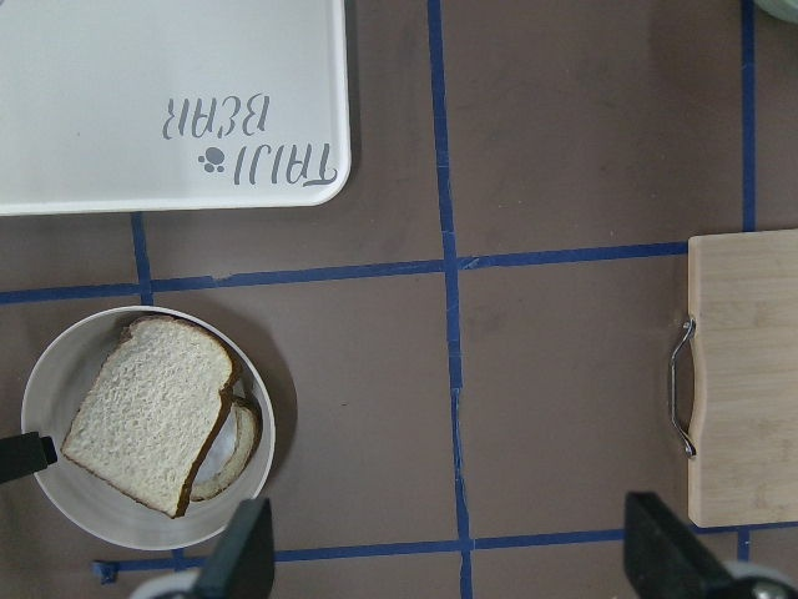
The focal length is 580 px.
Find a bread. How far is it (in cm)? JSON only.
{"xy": [147, 421], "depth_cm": 43.6}
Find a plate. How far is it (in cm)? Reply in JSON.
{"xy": [67, 367], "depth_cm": 46.1}
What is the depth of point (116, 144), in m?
0.447
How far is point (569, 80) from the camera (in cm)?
44.1
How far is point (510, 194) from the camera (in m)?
0.452
